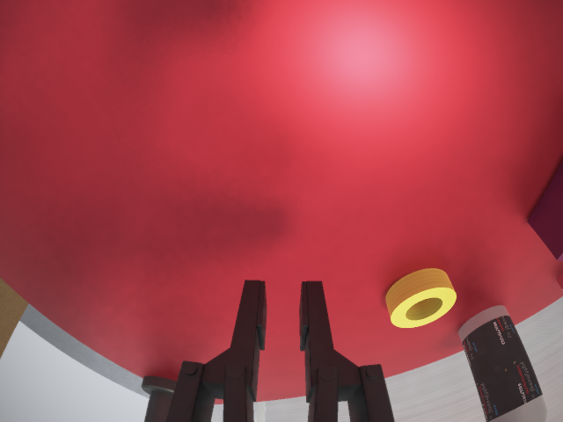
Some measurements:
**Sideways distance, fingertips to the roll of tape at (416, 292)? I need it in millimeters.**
Right by 95 mm.

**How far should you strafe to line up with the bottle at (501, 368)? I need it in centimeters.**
Right by 21.5 cm.

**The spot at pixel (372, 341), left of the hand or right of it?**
Right.

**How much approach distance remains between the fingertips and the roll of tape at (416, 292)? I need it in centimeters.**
3.7 cm.

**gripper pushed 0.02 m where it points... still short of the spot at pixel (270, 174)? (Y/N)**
Y.

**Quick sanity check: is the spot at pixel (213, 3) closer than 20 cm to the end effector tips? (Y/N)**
Y.

